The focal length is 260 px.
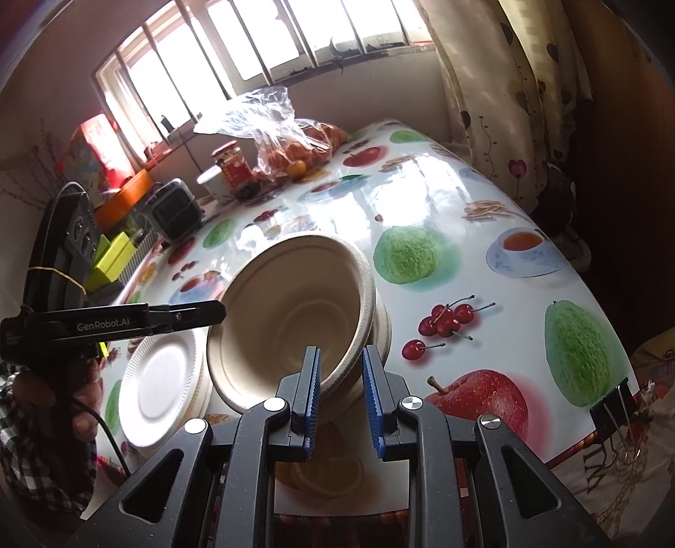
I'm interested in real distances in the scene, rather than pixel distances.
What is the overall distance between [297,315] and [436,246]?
157mm

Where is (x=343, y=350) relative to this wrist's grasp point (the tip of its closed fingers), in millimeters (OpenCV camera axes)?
(3, 7, 43)

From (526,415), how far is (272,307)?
209mm

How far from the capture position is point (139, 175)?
636mm

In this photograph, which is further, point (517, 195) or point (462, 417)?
point (517, 195)

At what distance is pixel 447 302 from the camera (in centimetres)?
20.9

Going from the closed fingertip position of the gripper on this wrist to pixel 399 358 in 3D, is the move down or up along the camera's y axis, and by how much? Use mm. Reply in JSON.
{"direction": "down", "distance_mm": 20}

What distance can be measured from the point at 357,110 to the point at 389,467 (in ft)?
2.583

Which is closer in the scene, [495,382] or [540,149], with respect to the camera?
[495,382]

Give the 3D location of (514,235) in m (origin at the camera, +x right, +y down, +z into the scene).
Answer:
(0.183, -0.053, 0.219)

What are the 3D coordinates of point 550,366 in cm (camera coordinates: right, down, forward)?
(15.6, 5.9, 13.5)

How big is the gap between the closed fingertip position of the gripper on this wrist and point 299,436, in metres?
0.062

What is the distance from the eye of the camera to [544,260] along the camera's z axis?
189 millimetres

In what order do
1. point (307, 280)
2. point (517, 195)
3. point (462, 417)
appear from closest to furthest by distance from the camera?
1. point (462, 417)
2. point (307, 280)
3. point (517, 195)

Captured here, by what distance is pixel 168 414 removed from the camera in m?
0.222

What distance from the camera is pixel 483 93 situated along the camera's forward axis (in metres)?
0.349

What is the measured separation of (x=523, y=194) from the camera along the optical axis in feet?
1.374

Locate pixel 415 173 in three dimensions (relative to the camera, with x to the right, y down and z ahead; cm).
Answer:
(12.0, -17.5, 36.1)

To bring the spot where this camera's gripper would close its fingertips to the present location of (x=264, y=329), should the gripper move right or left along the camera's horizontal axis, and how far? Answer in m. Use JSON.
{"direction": "left", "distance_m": 0.059}

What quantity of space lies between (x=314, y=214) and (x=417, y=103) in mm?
550

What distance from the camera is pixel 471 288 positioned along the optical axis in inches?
8.13

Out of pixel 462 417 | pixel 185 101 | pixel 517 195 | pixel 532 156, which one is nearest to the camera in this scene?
pixel 462 417

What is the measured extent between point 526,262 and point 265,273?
234 millimetres

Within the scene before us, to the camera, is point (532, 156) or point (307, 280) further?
point (532, 156)

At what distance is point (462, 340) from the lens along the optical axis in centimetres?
18.2

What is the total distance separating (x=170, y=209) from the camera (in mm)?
483

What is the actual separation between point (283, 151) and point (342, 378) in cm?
51.4
